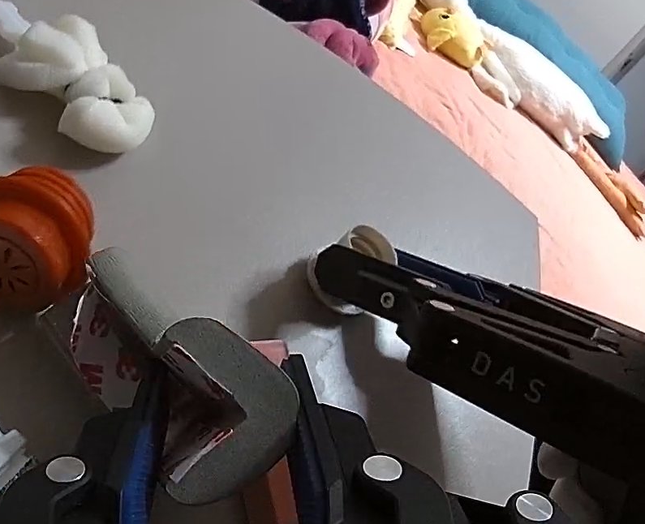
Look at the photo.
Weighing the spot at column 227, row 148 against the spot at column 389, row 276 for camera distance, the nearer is the spot at column 389, row 276.
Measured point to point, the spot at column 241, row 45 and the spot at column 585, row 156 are 153.7 cm apart.
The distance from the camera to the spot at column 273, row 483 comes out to 13.5 cm.
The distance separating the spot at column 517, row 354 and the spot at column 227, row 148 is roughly 16.6 cm.
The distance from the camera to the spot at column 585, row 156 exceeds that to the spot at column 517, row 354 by 137.6 cm.
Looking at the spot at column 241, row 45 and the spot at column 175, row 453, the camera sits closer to the spot at column 175, row 453.
